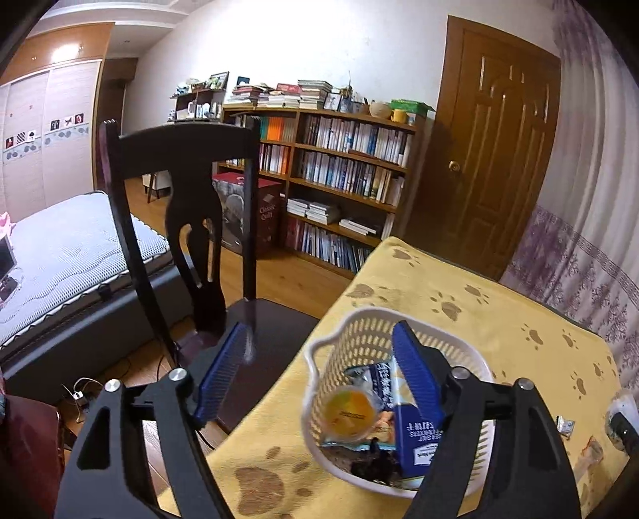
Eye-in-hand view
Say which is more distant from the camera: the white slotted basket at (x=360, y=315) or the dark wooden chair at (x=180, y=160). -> The dark wooden chair
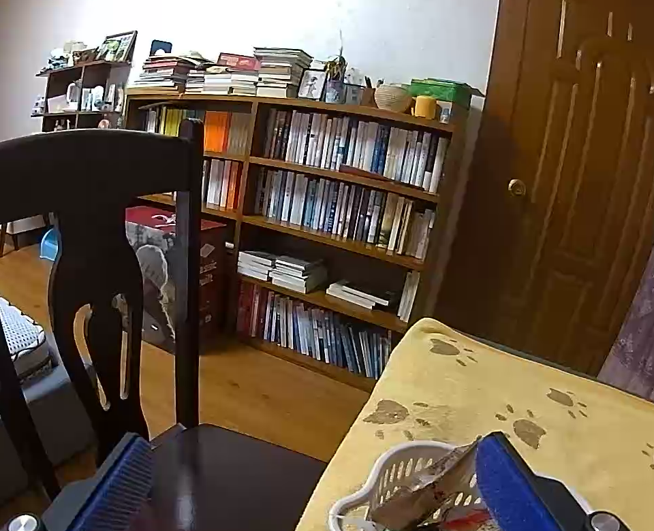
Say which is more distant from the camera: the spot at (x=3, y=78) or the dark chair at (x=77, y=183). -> The spot at (x=3, y=78)
